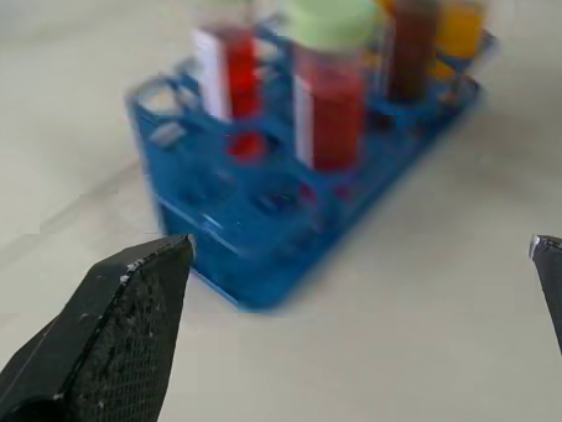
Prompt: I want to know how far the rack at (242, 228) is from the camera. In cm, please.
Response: 21.2 centimetres

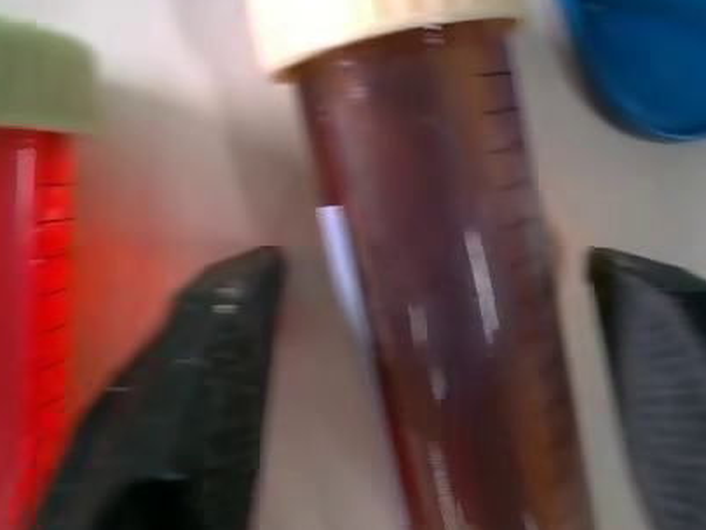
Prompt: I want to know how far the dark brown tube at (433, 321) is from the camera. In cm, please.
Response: 8.6 centimetres

